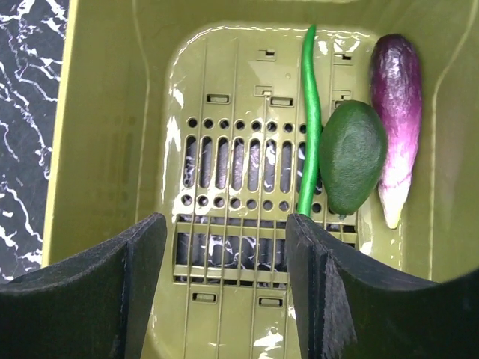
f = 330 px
Find the depth of the thin green stalk @ 309,86. Answer: 12.0 inches
Find the depth of the eggplant @ 395,69. Answer: 10.8 inches
Estimate the left/right move needed to align the gripper with the eggplant @ 395,69. Answer: 5.6 inches right
gripper to the thin green stalk @ 309,86: go left or go right? Answer: Right
